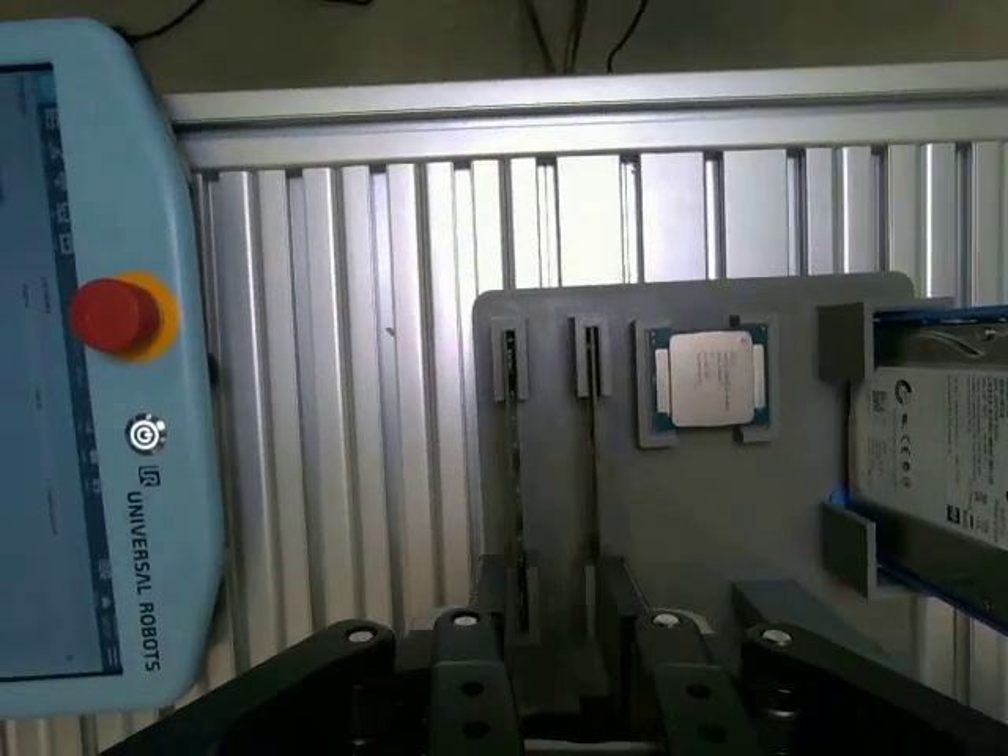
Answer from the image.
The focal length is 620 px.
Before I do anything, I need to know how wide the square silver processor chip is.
3.8 cm
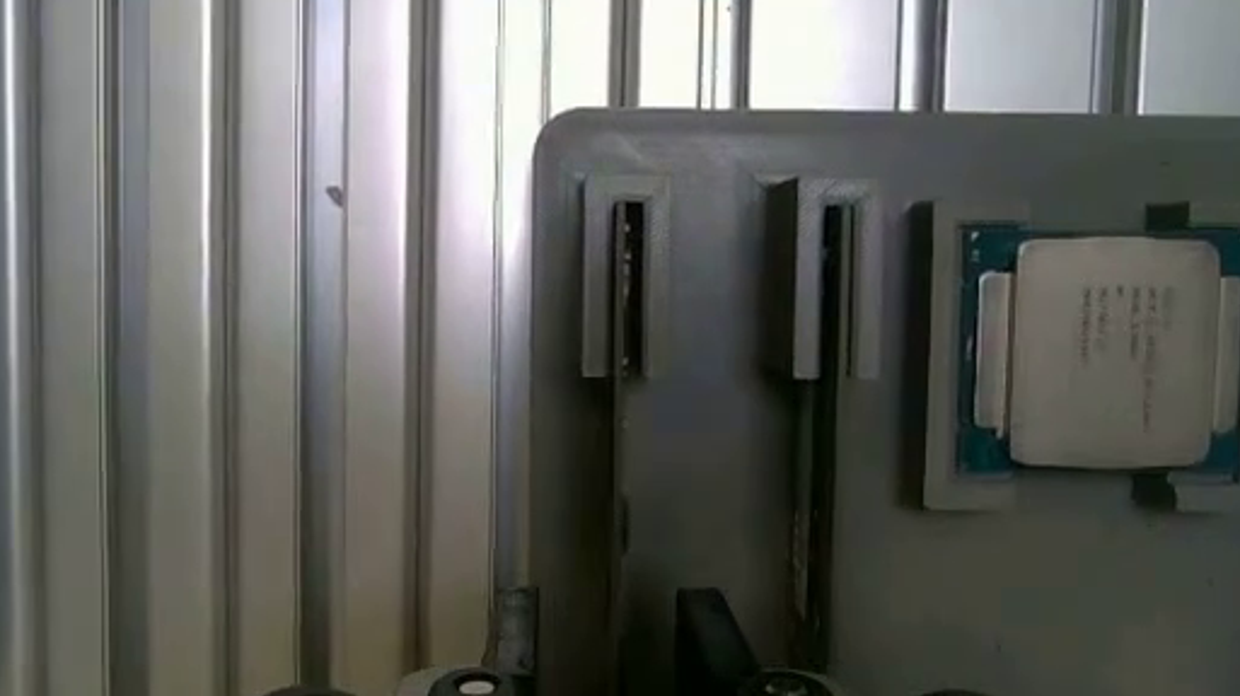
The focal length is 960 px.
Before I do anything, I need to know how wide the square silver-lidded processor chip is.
3.7 cm
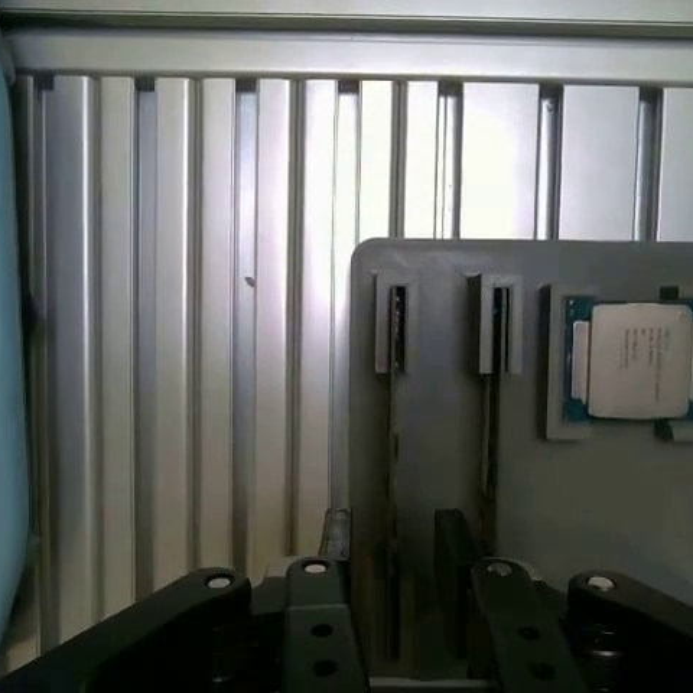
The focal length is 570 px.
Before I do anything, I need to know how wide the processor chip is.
3.7 cm
